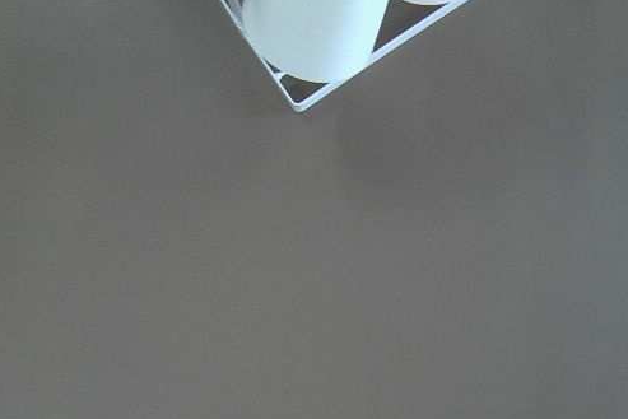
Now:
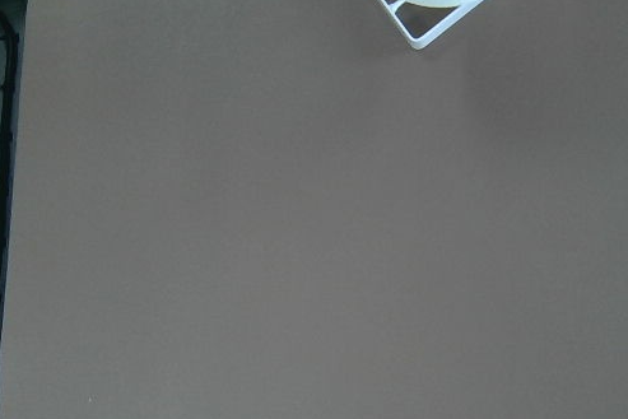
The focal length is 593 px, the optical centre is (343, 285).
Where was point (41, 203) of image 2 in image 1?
out of view
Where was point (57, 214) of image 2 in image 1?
out of view
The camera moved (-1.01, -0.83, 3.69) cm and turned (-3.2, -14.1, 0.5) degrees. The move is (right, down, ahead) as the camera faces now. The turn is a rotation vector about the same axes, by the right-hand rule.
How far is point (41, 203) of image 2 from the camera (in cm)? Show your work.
Match in image 1: out of view, so can't triangulate
Estimated depth ≈ 43.5 cm
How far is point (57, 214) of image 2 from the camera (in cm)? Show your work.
Match in image 1: out of view, so can't triangulate
Estimated depth ≈ 43.3 cm
